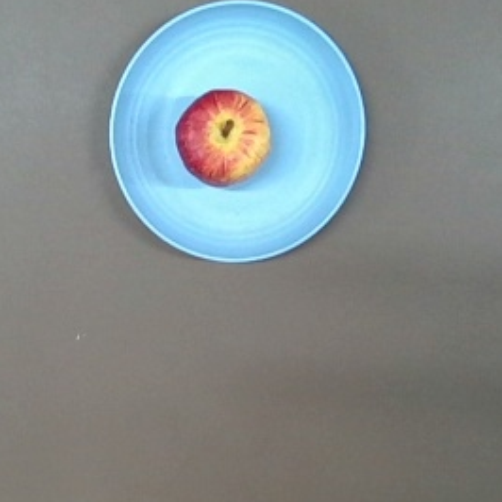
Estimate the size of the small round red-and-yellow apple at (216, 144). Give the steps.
Actual size ≈ 6.9 cm
Edge pixels: (190, 171), (258, 103)
Apparent size = √((258 − 190)² + (171 − 103)²) = 96 px
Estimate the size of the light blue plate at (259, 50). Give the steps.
Actual size ≈ 19.9 cm
Edge pixels: (145, 223), (329, 39)
Apparent size = √((329 − 145)² + (223 − 39)²) = 260 px
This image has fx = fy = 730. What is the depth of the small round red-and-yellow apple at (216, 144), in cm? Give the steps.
Distance = focal length × actual size ÷ apparent size = 730 × 6.9 ÷ 96 = 52.5 cm
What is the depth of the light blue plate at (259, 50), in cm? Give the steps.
Distance = focal length × actual size ÷ apparent size = 730 × 19.9 ÷ 260 = 55.9 cm
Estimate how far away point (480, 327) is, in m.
0.63
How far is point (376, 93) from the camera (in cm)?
58.5
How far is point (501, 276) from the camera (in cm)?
61.6
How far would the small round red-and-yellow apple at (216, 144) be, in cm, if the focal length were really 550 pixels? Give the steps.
Distance = focal length × actual size ÷ apparent size = 550 × 6.9 ÷ 96 = 39.5 cm
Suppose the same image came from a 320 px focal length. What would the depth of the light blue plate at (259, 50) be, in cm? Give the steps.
Distance = focal length × actual size ÷ apparent size = 320 × 19.9 ÷ 260 = 24.5 cm
